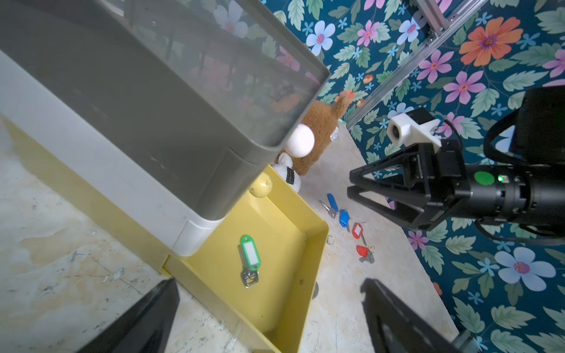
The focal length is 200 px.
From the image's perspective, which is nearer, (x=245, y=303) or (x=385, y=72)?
(x=245, y=303)

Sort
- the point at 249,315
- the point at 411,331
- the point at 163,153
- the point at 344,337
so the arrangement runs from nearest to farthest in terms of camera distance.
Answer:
the point at 411,331, the point at 163,153, the point at 249,315, the point at 344,337

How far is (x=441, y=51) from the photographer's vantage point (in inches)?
25.85

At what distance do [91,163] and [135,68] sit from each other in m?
0.10

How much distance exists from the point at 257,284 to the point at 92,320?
0.571 feet

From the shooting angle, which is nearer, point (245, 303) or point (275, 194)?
point (245, 303)

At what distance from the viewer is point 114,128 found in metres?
0.12

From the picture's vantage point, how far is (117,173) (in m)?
0.14

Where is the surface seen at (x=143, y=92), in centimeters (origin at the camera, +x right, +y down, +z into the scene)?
(-6.0, -3.7, 9.2)

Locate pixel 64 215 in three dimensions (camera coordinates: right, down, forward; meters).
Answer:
(-0.217, 0.036, 0.204)

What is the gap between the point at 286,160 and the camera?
0.41 metres

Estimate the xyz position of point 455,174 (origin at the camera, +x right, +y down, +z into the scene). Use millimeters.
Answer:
(177, -3, 190)

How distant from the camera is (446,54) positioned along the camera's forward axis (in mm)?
644

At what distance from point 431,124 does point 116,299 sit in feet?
1.30

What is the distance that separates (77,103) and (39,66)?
2.5 cm

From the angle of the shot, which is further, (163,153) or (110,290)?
(110,290)

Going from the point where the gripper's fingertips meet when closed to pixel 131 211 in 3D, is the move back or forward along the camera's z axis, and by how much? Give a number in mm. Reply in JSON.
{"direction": "forward", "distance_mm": 69}

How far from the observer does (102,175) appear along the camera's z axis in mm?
151

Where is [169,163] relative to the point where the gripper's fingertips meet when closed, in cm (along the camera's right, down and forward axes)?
(-5.9, -5.8, 1.6)

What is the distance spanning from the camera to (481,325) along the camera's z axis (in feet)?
1.72

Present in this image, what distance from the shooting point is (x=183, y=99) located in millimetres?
85

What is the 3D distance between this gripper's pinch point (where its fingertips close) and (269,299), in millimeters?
210

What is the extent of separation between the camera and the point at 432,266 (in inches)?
24.56

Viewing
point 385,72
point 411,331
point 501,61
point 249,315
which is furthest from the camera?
point 385,72

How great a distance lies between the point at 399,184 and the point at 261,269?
0.696ft

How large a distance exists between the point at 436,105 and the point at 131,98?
84.3 centimetres

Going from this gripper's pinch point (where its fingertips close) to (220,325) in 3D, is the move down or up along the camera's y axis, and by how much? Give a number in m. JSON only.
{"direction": "down", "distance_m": 0.111}
